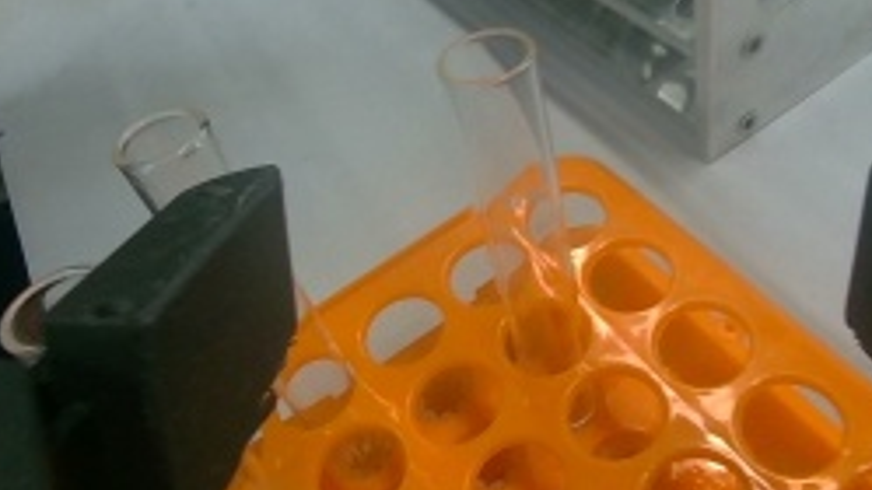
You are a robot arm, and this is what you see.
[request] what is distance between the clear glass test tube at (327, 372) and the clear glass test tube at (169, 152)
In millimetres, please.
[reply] About 66 mm
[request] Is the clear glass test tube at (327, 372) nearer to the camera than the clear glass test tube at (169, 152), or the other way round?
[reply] The clear glass test tube at (169, 152)
